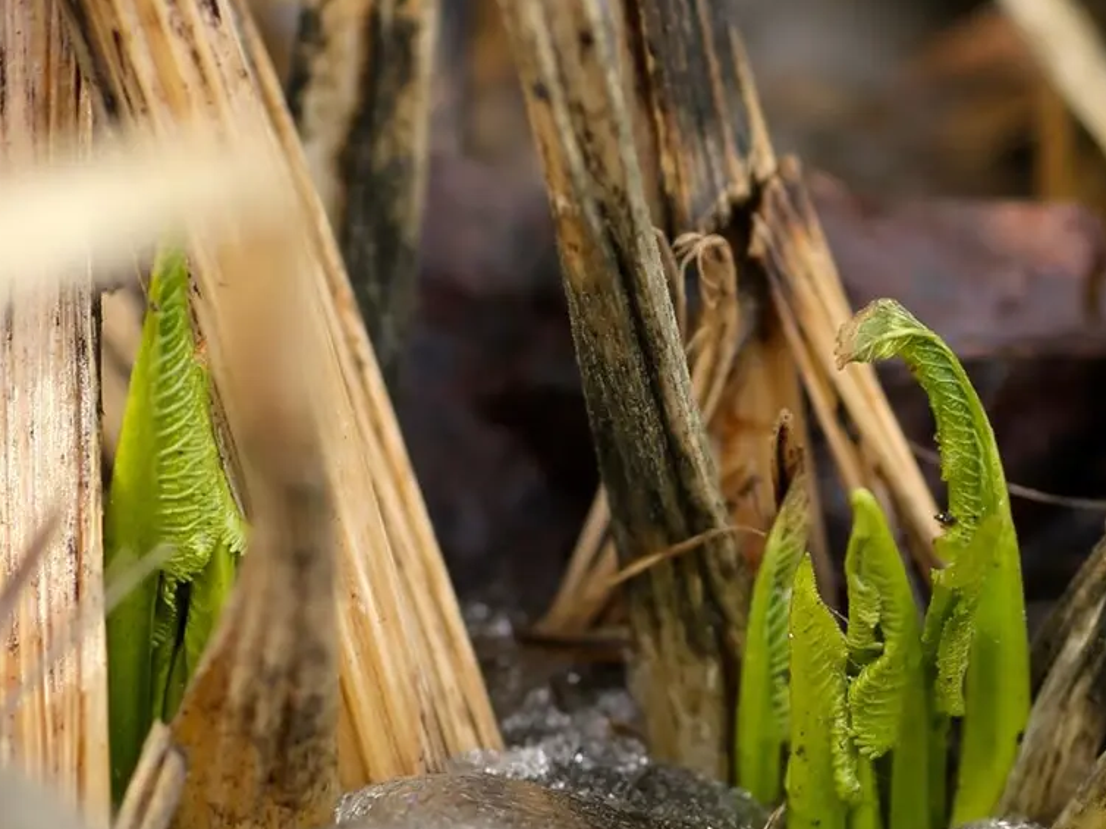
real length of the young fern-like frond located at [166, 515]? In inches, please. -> 1.7 inches
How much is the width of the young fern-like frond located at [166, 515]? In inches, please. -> 0.4 inches
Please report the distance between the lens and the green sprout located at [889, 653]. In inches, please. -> 7.9 inches
